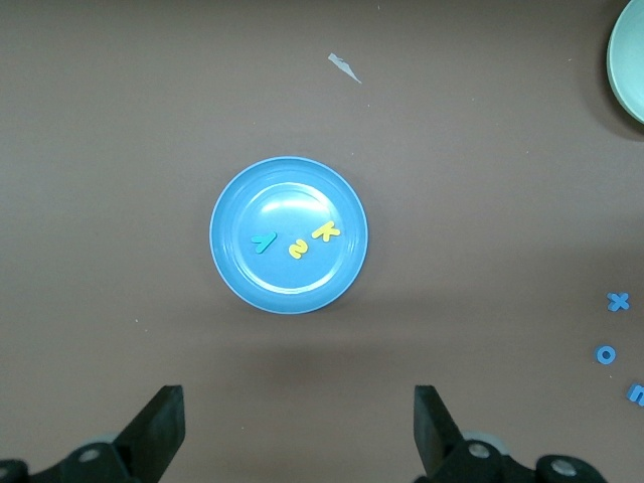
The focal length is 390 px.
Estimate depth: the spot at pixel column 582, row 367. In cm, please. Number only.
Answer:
52.5
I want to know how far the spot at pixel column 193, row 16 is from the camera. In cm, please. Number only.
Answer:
49.4
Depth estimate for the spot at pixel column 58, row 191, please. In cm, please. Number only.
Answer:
50.3
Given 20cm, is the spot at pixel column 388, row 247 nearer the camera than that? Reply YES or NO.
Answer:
NO
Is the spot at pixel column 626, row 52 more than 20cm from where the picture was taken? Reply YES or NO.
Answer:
YES
